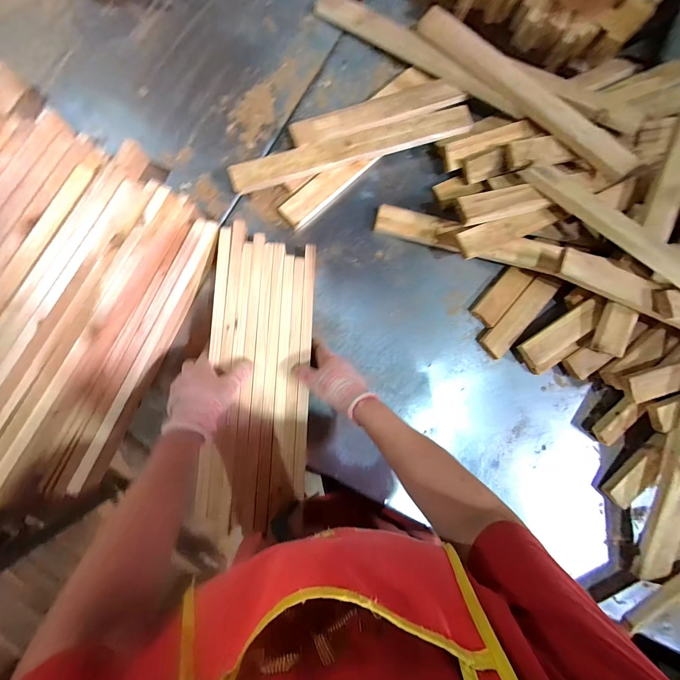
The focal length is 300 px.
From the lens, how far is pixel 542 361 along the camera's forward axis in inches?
23.34

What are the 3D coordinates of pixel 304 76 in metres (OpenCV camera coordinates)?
(-0.078, -0.577, 0.658)

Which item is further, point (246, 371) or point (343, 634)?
point (246, 371)

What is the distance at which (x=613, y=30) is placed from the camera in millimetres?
632

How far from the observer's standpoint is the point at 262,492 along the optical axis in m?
0.50

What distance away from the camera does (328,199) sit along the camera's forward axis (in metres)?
0.61

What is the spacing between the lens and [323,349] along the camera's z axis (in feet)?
1.79

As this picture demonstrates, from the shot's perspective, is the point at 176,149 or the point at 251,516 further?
the point at 176,149

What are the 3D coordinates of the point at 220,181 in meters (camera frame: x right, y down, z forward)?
(-0.244, -0.322, 0.612)

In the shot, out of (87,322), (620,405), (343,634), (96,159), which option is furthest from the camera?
(620,405)

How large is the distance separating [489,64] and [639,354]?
0.66 m

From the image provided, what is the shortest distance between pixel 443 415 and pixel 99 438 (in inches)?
23.92

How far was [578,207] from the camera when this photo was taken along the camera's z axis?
634 millimetres

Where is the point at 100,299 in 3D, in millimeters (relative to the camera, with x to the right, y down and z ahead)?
(-373, -64, 468)

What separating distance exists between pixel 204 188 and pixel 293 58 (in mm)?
362

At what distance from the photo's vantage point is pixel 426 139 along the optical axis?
629mm

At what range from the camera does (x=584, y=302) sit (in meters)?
0.62

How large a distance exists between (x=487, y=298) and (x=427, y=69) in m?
0.52

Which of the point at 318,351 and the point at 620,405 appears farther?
the point at 620,405

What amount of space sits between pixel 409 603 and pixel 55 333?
0.57 meters

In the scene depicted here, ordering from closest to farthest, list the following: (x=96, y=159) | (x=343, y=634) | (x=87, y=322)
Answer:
1. (x=343, y=634)
2. (x=87, y=322)
3. (x=96, y=159)

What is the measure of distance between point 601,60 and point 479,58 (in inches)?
14.09

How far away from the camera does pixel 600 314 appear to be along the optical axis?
60.3 centimetres
